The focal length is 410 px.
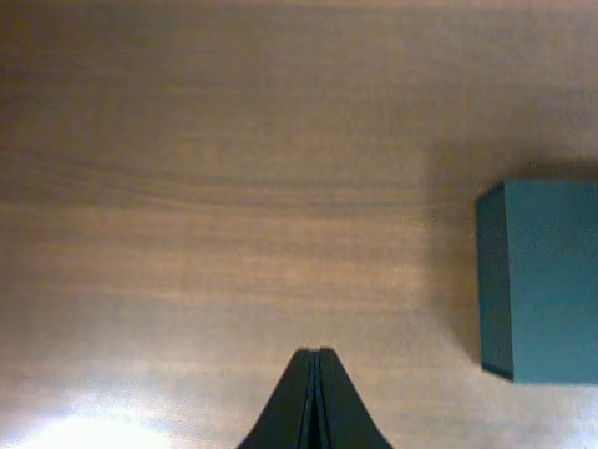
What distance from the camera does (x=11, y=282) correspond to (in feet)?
1.579

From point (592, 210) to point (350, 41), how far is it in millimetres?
332

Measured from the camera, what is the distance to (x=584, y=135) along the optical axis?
454 mm

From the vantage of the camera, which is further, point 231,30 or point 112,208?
point 231,30

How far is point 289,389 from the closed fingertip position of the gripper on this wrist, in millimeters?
25

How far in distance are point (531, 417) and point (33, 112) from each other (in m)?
0.679

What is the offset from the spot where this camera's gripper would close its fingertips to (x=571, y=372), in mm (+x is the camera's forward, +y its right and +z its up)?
(239, 231, -94)

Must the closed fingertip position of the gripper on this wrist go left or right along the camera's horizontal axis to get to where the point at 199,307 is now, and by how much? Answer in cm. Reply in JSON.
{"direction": "left", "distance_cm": 11.4}

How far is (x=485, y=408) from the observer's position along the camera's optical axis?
1.350 feet

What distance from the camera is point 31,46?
54.1 cm

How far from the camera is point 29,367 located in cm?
46.2

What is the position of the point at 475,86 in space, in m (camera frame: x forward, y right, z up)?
(0.478, 0.214, 0.167)

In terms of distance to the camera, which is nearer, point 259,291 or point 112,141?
point 259,291

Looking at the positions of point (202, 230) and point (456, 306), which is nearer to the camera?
point (456, 306)

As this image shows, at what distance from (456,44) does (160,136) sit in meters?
0.383

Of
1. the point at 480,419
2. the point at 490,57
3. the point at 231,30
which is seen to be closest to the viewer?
the point at 480,419

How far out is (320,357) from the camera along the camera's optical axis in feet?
0.280

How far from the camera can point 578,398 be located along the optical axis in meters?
0.404

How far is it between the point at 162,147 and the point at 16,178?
0.182 meters

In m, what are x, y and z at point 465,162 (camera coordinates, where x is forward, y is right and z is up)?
(0.460, 0.193, 0.072)

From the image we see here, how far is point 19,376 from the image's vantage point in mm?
462

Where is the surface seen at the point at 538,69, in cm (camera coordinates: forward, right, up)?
(47.6, 29.3, 18.9)

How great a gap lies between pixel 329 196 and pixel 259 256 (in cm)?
10.5

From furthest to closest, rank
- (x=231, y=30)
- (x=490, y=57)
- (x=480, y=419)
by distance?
(x=231, y=30)
(x=490, y=57)
(x=480, y=419)

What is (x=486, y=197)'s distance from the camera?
0.414m

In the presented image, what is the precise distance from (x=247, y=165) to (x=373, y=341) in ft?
0.807

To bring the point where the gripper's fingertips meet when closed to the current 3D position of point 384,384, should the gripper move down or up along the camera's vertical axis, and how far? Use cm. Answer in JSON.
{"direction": "down", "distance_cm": 13.7}
